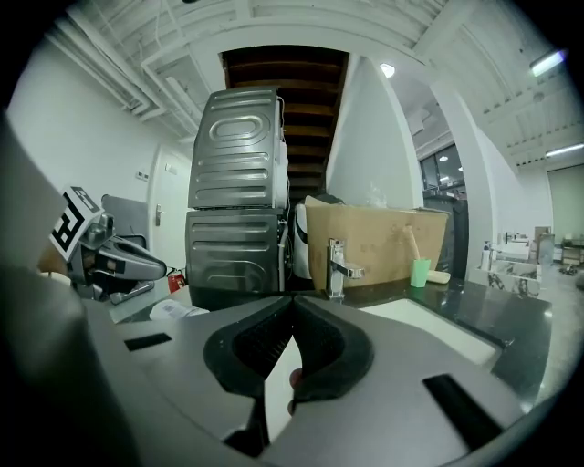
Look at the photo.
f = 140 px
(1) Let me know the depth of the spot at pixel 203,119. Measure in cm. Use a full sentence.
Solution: The camera sees the spot at pixel 203,119 at a depth of 62.5 cm.
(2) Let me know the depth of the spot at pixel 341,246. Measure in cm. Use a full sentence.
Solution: The camera sees the spot at pixel 341,246 at a depth of 36.5 cm.
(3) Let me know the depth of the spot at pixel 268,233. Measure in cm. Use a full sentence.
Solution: The camera sees the spot at pixel 268,233 at a depth of 66.2 cm.
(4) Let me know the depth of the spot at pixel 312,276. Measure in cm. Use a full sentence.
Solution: The camera sees the spot at pixel 312,276 at a depth of 71.0 cm.
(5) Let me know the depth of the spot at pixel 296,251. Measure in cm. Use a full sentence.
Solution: The camera sees the spot at pixel 296,251 at a depth of 141.3 cm.
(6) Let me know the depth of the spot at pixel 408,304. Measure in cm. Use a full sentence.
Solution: The camera sees the spot at pixel 408,304 at a depth of 29.5 cm.
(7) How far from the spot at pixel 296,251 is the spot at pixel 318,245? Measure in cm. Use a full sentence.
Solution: As the crow flies, the spot at pixel 318,245 to the spot at pixel 296,251 is 83.4 cm.
